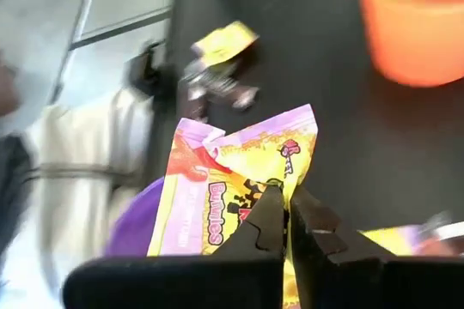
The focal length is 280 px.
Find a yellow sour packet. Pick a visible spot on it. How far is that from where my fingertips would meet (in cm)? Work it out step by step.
Where the fingertips would meet: pixel (285, 201), depth ≈ 10.9 cm
Yellow sour packet: pixel (230, 39), depth ≈ 38.7 cm
Forward = object depth − fingertip depth = 38.7 − 10.9 = 27.8 cm
Right of the fingertips ≈ -4.9 cm
Down from the fingertips ≈ -17.7 cm
Distance = √(forward² + right² + down²) = √(27.8² + (-4.9)² + (-17.7)²) = 33.3 cm
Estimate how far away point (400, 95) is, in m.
0.29
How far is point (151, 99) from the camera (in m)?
0.40
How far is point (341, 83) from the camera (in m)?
0.32
